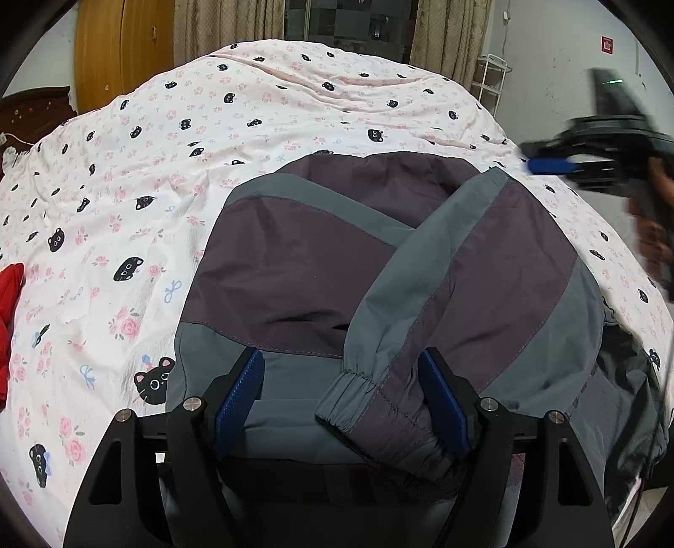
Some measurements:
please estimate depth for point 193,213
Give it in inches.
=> I'd say 8.4 inches.
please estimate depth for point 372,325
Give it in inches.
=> I'd say 3.8 inches.
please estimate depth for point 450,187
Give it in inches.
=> I'd say 7.7 inches.
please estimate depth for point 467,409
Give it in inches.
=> I'd say 2.5 inches.
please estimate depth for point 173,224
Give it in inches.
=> I'd say 7.8 inches.
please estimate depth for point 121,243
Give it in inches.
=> I'd say 7.5 inches.
